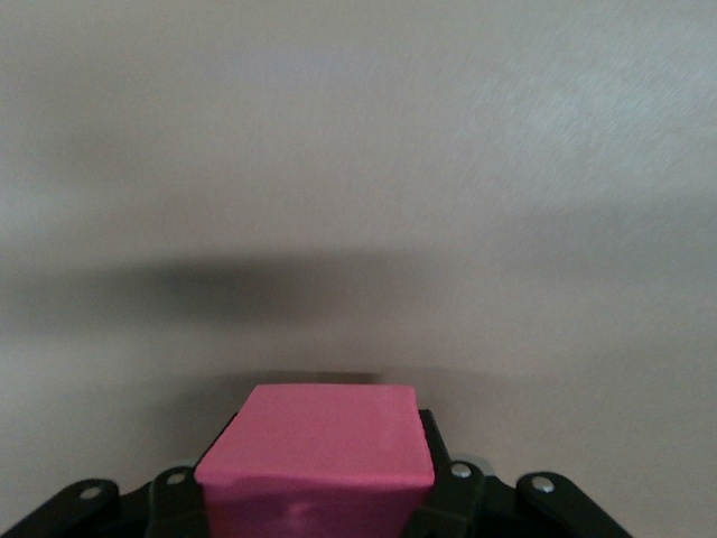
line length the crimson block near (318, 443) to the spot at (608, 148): 0.150 meters
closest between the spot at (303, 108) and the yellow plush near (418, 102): no yellow plush in view
